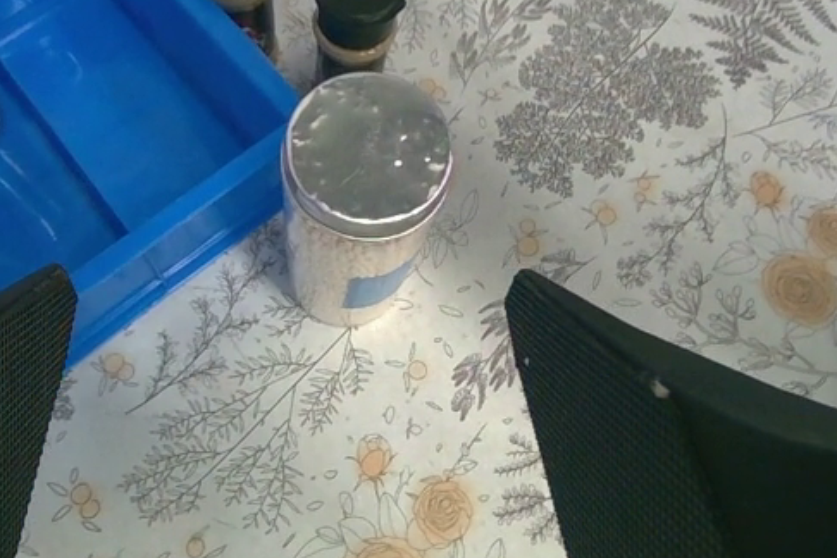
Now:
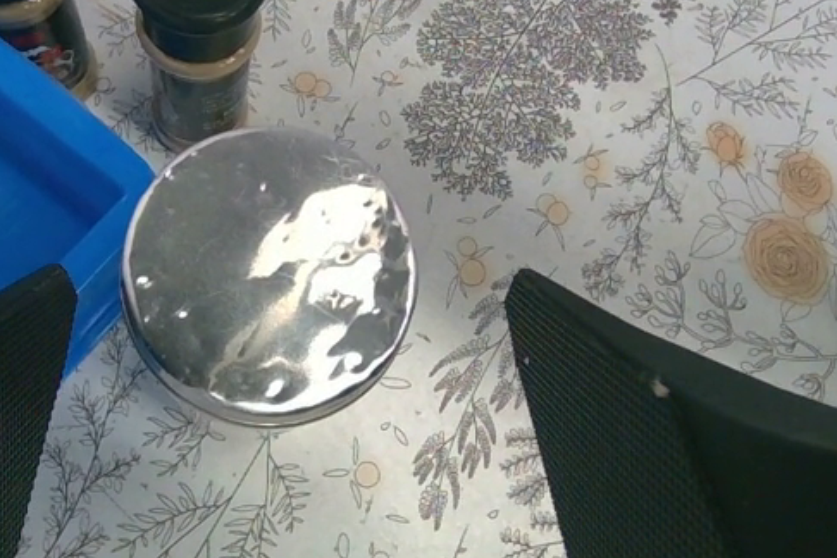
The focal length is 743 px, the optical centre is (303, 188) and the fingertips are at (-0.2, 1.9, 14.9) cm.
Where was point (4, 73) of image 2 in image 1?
[225, 36]
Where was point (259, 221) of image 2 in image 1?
[368, 125]
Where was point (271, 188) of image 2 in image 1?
[379, 109]
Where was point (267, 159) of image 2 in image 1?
[379, 92]
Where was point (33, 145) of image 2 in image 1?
[231, 90]
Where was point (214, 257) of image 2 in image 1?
[340, 140]
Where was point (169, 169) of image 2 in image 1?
[318, 88]
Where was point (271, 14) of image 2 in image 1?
[410, 34]
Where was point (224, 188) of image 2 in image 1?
[351, 102]
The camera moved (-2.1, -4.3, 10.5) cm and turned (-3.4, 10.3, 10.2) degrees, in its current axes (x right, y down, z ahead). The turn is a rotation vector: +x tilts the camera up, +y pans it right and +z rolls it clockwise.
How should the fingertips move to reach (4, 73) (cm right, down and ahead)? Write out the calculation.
In image 1: (225, 36)
Lens distortion: small
Without the rotation = (225, 36) rotated by (3.4, -10.3, -10.2) degrees = (53, 12)
Parallax in y = 12 - 73 = -61 px
Pixels from centre = 12 - 188 = -176 px
Depth = (focal length * move down - pixels from centre * move ahead) / parallax = (743 * (-4.3) - (-176) * 10.5) / (-61) = (-3194.9 - (-1848)) / (-61) = -1346.9 / (-61) = 22.1 cm
Right of the camera = (x - centre x) * depth / focal length = (4 - 303) * 22.1 / 743 = -8.9 cm
Down from the camera = (y - centre y) * depth / focal length = (73 - 188) * 22.1 / 743 = -3.4 cm
From the fingertips = (right, down, depth) - fingertips = (-8.9, -3.4, 22.1) - (-0.2, 1.9, 14.9) = (-8.7, -5.3, 7.2) cm
Between the fingers? no
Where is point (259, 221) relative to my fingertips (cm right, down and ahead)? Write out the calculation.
In image 1: (368, 125)
Lens distortion: small
Without the rotation = (368, 125) rotated by (3.4, -10.3, -10.2) degrees = (218, 82)
Parallax in y = 82 - 221 = -139 px
Pixels from centre = 82 - 188 = -106 px
Depth = (focal length * move down - pixels from centre * move ahead) / parallax = (743 * (-4.3) - (-106) * 10.5) / (-139) = (-3194.9 - (-1113)) / (-139) = -2081.9 / (-139) = 15.0 cm
Right of the camera = (x - centre x) * depth / focal length = (259 - 303) * 15.0 / 743 = -0.9 cm
Down from the camera = (y - centre y) * depth / focal length = (221 - 188) * 15.0 / 743 = 0.7 cm
From the fingertips = (right, down, depth) - fingertips = (-0.9, 0.7, 15.0) - (-0.2, 1.9, 14.9) = (-0.7, -1.2, 0.1) cm
Between the fingers? maybe
